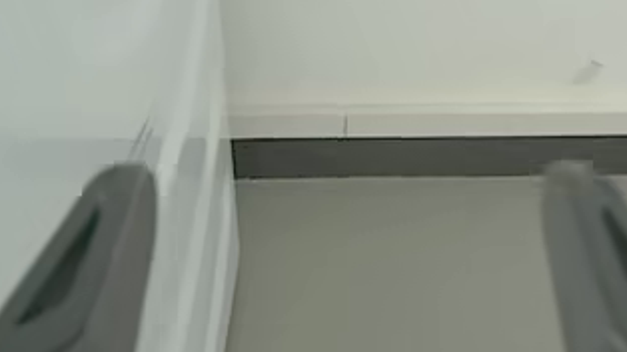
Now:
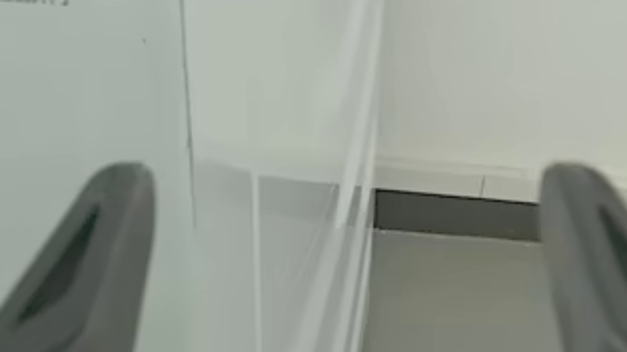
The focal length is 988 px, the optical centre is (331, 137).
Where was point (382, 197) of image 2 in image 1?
[240, 147]
